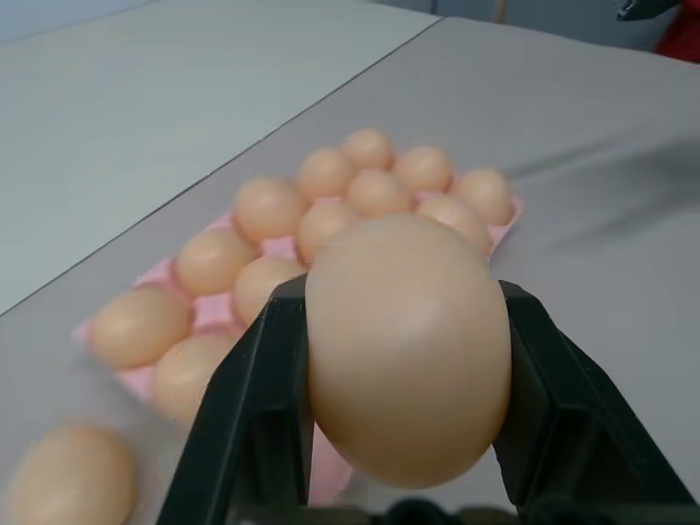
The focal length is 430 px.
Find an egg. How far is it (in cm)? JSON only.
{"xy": [407, 314], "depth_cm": 6.7}
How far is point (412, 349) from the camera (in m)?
0.07
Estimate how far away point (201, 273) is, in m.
0.20
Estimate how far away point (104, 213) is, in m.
0.29
